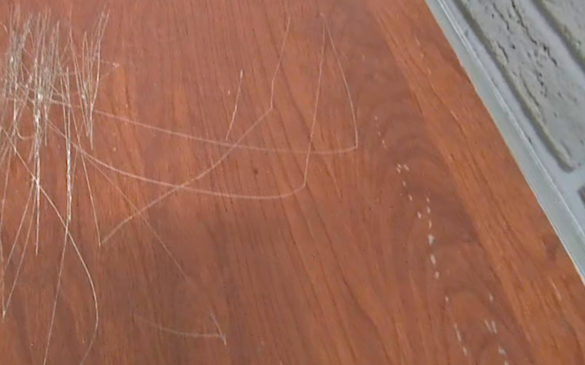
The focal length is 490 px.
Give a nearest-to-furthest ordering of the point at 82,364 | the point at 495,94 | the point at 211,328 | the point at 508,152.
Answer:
the point at 82,364
the point at 211,328
the point at 508,152
the point at 495,94

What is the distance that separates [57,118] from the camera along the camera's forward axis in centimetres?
23.6

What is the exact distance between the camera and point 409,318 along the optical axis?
9.93 inches

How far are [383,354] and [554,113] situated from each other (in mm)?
212

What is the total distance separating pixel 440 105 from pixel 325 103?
0.075 m

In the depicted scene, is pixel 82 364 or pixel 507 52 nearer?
pixel 82 364

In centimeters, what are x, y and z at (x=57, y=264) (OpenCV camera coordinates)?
(-10.3, 3.5, 19.9)

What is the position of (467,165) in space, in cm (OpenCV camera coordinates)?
(9.0, -0.9, 32.2)

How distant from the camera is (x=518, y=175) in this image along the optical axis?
332 mm

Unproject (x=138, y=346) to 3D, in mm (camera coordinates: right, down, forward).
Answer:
(-63, 64, 196)

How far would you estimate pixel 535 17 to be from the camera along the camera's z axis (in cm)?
38.4

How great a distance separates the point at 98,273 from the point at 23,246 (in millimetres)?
36

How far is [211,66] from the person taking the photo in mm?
290

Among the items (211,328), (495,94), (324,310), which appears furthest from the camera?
(495,94)

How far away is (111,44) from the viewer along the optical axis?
0.274 meters

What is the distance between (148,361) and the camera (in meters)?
0.195

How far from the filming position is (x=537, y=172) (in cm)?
37.6

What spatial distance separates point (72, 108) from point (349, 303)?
0.164 metres

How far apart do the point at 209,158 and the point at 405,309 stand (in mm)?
112

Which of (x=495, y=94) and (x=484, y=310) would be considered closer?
(x=484, y=310)

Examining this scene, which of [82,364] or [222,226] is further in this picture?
[222,226]

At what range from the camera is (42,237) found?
20.2 centimetres

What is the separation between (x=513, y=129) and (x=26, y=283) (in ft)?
1.062
